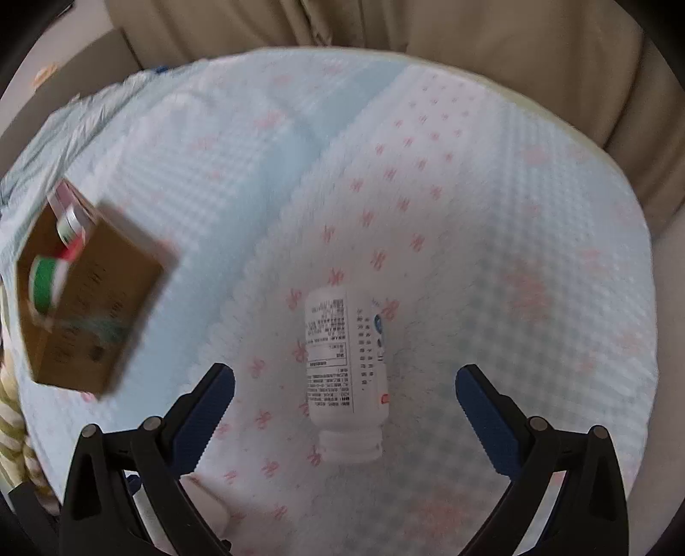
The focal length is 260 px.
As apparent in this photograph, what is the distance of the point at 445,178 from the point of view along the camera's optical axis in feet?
0.728

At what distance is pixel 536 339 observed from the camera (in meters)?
0.161

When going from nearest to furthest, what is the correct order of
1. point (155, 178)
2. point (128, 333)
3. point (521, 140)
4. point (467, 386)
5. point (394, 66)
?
point (467, 386) → point (128, 333) → point (521, 140) → point (155, 178) → point (394, 66)

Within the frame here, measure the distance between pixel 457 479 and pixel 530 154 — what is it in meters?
0.349

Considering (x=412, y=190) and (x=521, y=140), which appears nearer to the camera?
(x=412, y=190)

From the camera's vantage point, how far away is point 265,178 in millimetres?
241

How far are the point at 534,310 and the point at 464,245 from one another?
0.259 ft

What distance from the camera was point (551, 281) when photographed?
17.6 centimetres

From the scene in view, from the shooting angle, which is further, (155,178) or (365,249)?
(155,178)

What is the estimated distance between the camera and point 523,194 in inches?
8.27

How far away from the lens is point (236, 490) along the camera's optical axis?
0.458 ft

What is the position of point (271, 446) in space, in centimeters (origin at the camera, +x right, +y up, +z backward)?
(-5.0, -10.7, -15.4)

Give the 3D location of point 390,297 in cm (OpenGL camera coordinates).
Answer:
(3.3, -0.4, -18.5)

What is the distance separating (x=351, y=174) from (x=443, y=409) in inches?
8.34

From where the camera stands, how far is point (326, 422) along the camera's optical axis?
12.9 cm

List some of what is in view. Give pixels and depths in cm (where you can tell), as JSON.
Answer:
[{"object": "green-banded jar", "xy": [44, 284]}, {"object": "white pill bottle", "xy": [346, 367], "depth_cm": 13.2}]

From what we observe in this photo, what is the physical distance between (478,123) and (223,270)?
34.0 cm

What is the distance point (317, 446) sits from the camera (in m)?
0.153
